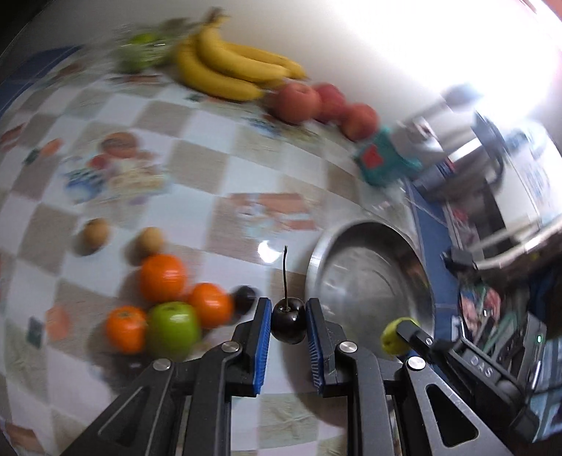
Operator: Please report the distance between the lens and the wide stainless-steel bowl at pixel (370, 276). [centimeters]
Robot: Around 27.7 centimetres.
Operator: Estimate depth: the surface at (343, 164). [centimeters]
Robot: Roughly 35.2 centimetres from the viewpoint.
Operator: the green apple at pixel (171, 327) vs the surface at (355, 97), which is further away
Robot: The surface at (355, 97) is more distant.
Operator: Please tell me the depth of the surface at (375, 307) as seen from the camera. [centimeters]
Robot: 26.0 centimetres from the camera.
Operator: What's the spatial distance between the wide stainless-steel bowl at pixel (370, 276) and the green apple at pixel (171, 327), in centimeters?
Robot: 24.5 centimetres or so.
Operator: So how far away from us is the surface at (376, 160) in this picture, in centimeters?
Robot: Its depth is about 34.2 centimetres.
Operator: depth of the surface at (304, 152)
[centimeters]
Robot: The surface at (304, 152) sits about 31.8 centimetres away.
